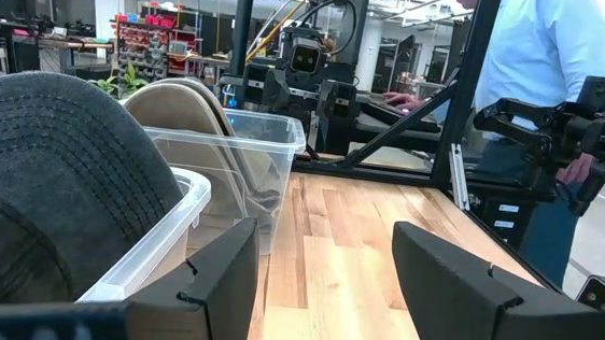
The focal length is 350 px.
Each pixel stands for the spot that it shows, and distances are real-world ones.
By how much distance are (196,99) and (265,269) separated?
191 mm

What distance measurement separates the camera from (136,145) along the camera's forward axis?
0.190 metres

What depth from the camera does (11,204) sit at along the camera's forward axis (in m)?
0.165

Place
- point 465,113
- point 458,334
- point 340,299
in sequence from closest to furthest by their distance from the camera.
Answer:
point 458,334 → point 340,299 → point 465,113

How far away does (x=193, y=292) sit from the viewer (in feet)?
0.201

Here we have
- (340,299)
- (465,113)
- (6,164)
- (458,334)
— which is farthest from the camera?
(465,113)

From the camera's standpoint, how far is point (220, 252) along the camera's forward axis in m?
0.080

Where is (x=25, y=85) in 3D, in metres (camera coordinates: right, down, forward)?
(-0.139, -0.042, 0.171)

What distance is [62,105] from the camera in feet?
0.576

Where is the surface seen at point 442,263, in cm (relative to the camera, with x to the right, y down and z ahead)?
(3.1, 2.1, 7.7)

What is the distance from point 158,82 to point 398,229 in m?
0.341

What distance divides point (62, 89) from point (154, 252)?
0.099 metres

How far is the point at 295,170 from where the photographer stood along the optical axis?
2.125ft

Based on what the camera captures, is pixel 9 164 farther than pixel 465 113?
No

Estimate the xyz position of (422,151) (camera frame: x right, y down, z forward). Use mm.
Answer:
(268, -42, 782)

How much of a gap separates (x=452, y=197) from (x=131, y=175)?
0.592 metres

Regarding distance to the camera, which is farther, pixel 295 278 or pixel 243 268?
pixel 295 278

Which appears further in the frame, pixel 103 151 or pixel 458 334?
pixel 103 151

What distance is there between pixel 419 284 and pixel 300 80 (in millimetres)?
522

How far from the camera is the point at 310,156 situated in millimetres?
700

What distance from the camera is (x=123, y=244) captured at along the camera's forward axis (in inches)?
7.86

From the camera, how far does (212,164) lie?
1.193 feet

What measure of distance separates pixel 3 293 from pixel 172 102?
0.242m
